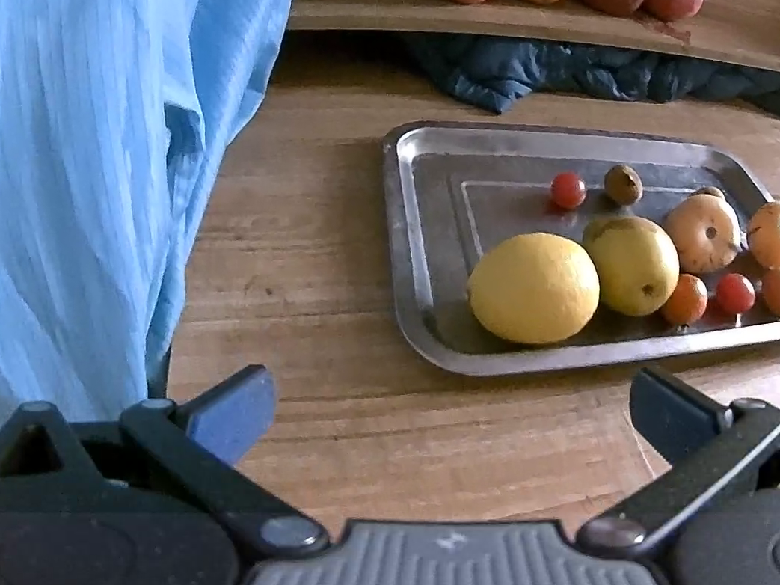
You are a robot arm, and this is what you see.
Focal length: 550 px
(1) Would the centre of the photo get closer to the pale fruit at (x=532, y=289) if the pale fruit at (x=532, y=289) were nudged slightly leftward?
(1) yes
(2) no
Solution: 1
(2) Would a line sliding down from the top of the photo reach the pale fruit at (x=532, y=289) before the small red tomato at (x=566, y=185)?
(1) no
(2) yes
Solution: 1
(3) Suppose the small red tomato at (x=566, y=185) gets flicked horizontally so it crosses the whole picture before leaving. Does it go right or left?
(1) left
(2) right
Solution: 1
